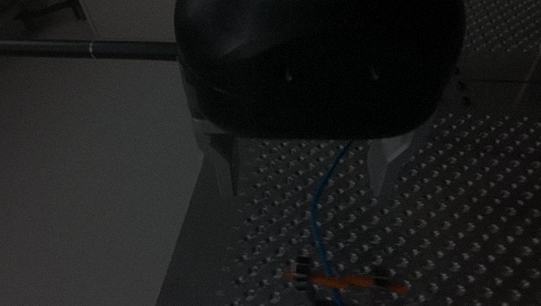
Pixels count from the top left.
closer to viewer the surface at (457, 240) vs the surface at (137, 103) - The surface at (457, 240).
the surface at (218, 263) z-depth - 33 cm.
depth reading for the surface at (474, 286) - 30 cm.
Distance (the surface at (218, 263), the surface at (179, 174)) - 106 cm.
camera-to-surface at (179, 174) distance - 135 cm.
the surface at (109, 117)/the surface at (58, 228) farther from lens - The surface at (109, 117).
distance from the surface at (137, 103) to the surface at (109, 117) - 12 cm.
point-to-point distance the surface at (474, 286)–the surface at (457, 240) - 4 cm.
